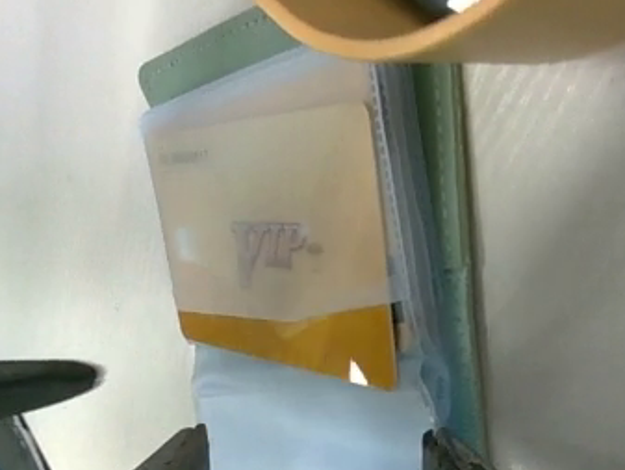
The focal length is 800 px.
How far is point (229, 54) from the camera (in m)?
0.187
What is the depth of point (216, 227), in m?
0.190
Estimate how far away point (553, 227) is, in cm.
13.2
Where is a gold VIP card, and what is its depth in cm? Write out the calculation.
Position in the image: (264, 181)
Edges: (256, 118), (293, 364)
Apparent size = sqrt((293 - 256)^2 + (364 - 118)^2) = 249 px
Actual size ≈ 5.3 cm
Distance from the camera = focal length * actual size / apparent size = 800 * 5.3 / 249 = 17.0 cm
